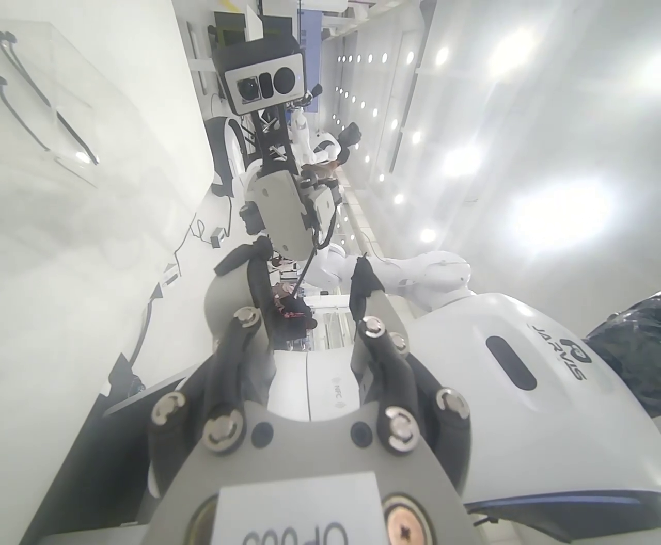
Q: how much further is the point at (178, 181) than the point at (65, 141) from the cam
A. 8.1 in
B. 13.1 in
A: A.
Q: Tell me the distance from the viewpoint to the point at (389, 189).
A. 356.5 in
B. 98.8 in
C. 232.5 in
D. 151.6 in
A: C.
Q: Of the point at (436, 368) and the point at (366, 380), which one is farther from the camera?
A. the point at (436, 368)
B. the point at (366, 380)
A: A.
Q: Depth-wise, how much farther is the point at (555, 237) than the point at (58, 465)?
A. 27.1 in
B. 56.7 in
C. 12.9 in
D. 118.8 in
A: D.
